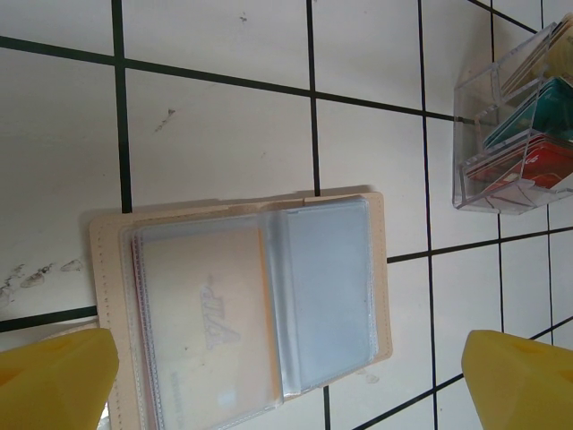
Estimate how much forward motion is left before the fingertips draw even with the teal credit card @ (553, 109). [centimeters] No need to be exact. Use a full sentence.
Projected onto the approach axis, the distance from the fingertips to the teal credit card @ (553, 109) comes to 18 centimeters.
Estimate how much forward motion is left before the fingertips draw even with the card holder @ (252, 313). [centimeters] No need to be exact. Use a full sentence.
Projected onto the approach axis, the distance from the fingertips to the card holder @ (252, 313) comes to 6 centimeters.
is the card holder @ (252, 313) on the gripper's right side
No.
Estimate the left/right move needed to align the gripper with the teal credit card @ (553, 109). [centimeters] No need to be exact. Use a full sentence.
The left/right displacement of the teal credit card @ (553, 109) relative to the tool tip is 18 centimeters right.
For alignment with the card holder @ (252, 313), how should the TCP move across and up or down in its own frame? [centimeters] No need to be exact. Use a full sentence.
In the gripper frame, pointing the fingers straight at the card holder @ (252, 313) calls for a shift of 2 centimeters left and 4 centimeters down.
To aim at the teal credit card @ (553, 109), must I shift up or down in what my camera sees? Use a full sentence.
In the wrist camera frame, the gripper points at the teal credit card @ (553, 109) by going up.
